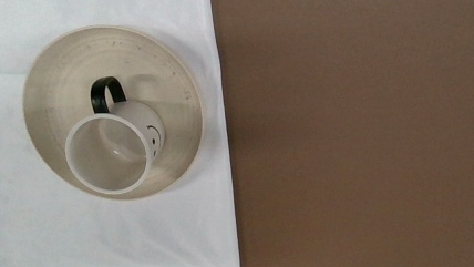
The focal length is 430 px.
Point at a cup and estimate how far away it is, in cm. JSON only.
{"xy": [113, 145], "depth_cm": 56.4}
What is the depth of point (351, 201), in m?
0.602
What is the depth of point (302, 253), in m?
0.626
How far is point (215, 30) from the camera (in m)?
0.531
